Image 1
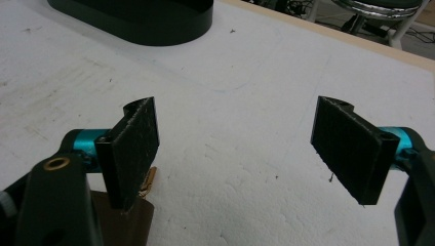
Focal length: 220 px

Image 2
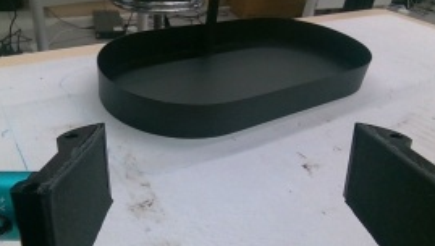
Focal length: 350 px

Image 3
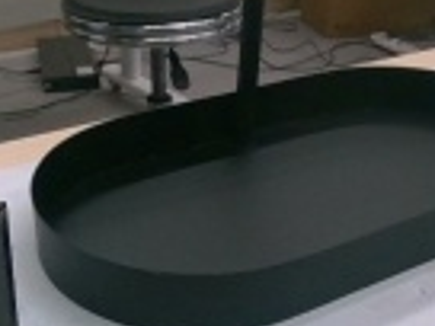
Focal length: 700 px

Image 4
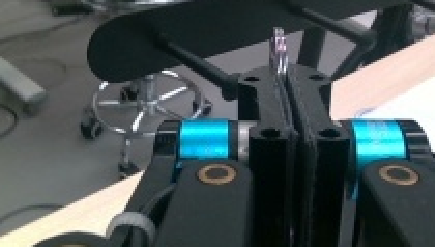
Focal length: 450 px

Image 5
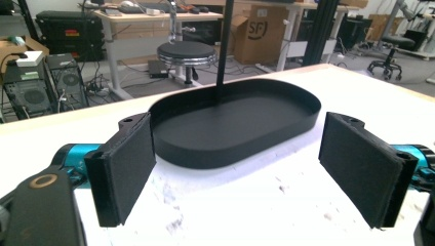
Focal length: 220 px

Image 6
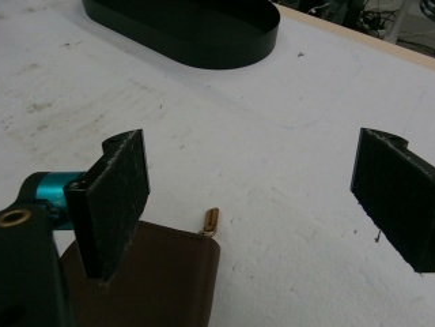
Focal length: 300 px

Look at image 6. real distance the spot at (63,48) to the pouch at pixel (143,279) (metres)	0.31
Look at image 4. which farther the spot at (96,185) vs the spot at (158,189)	spot at (96,185)
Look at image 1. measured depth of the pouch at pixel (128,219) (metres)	0.13
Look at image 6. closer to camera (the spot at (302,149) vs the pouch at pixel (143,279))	pouch at pixel (143,279)
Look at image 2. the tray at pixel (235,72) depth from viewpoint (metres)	0.38
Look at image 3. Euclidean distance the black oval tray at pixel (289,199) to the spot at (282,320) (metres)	0.10
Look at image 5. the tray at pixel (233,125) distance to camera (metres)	0.35
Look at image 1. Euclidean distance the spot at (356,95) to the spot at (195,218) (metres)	0.22
